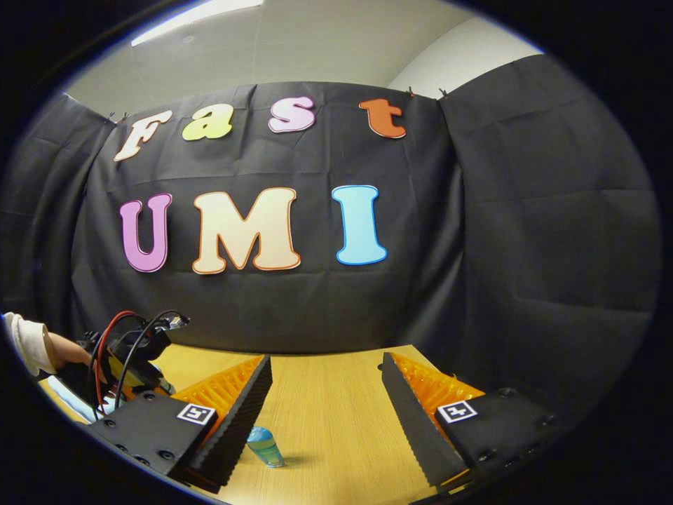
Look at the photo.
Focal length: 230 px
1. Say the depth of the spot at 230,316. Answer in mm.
678 mm
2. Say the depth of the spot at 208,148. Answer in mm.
727 mm
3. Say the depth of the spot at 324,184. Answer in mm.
807 mm
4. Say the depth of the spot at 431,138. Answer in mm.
924 mm
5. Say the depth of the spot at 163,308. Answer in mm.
629 mm
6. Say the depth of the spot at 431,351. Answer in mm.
851 mm
